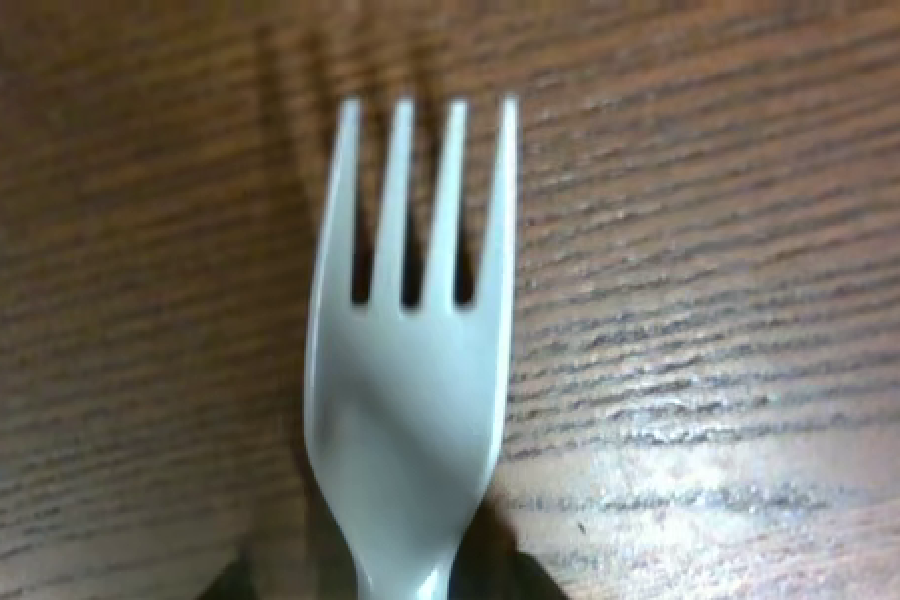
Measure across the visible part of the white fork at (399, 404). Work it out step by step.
Actual span ≈ 2.6 cm
Edges: (305, 399), (504, 410)
Span in pixels = √((504 − 305)² + (410 − 399)²) = 199 px
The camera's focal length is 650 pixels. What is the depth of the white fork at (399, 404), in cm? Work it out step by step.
Distance from the camera = focal length × actual span / span in pixels = 650 × 2.6 / 199 = 8.5 cm
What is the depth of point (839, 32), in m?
0.075
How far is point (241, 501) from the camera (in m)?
0.091
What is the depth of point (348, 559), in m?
0.096
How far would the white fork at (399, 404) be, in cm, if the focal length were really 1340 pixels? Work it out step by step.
Distance from the camera = focal length × actual span / span in pixels = 1340 × 2.6 / 199 = 17.5 cm
